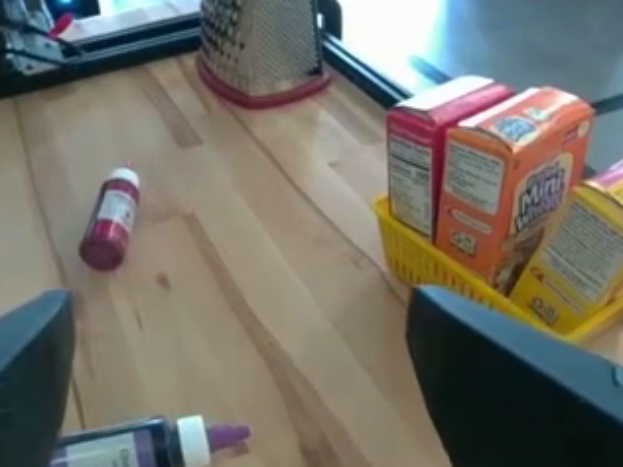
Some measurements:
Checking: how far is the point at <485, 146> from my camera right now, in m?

It's roughly 0.363 m from the lens.

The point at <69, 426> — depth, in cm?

37.5 cm from the camera.

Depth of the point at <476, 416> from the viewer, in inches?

About 3.7 in from the camera.

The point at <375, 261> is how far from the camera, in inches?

Roughly 19.4 in from the viewpoint.

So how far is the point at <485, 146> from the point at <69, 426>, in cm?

Close to 28.9 cm.

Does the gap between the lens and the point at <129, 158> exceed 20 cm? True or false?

true

